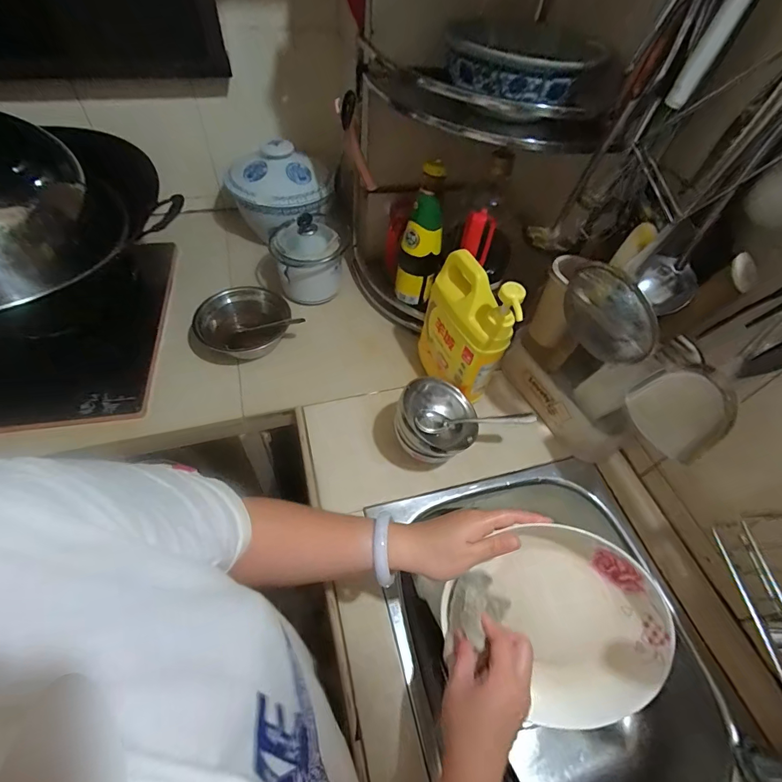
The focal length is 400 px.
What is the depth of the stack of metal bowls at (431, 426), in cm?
58.8
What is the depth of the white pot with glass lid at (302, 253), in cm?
77.9
